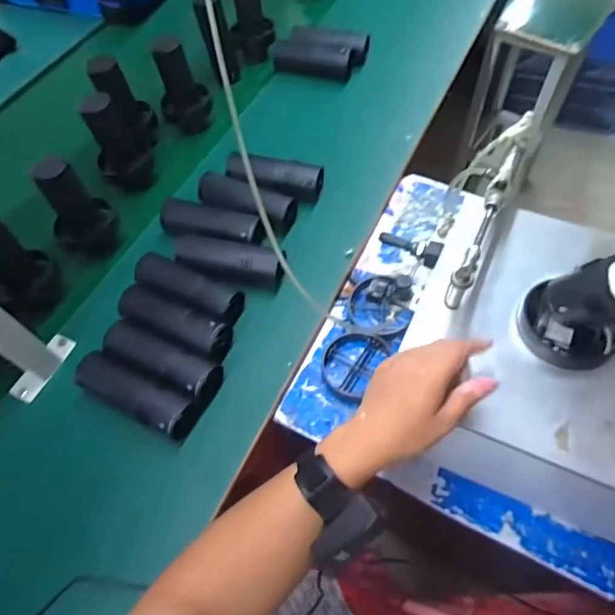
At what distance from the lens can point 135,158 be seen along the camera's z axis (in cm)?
87.6

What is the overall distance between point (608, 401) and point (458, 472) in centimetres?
19.7

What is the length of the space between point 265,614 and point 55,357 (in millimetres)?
449

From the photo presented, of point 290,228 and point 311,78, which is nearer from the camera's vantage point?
point 290,228

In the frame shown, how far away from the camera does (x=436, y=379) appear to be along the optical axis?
43.1cm

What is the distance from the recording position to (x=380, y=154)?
885 mm

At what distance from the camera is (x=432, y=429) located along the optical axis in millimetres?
428

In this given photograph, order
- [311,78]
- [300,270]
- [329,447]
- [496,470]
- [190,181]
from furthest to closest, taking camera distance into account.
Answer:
[311,78] → [190,181] → [300,270] → [496,470] → [329,447]

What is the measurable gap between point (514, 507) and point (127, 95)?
88.3cm

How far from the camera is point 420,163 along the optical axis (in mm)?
1421

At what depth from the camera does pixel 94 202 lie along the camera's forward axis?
2.467 ft

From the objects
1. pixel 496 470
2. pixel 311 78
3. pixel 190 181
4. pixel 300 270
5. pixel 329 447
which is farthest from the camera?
pixel 311 78

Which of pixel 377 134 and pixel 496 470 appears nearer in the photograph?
pixel 496 470

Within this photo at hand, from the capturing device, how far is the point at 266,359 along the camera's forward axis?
26.06 inches

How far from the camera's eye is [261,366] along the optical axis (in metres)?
0.657

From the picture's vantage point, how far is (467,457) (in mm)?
588

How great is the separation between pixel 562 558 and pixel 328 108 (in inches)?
33.43

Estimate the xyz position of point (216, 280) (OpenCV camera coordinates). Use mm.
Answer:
(-131, -39, 688)

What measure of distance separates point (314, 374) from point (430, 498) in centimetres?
21.6

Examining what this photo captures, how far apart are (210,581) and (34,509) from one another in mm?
452

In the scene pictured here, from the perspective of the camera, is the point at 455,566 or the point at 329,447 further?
the point at 455,566

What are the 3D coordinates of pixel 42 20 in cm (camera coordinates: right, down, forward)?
(-64.0, -69.2, 115.0)

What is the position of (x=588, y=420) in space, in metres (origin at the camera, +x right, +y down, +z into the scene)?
(0.270, 0.109, 0.459)
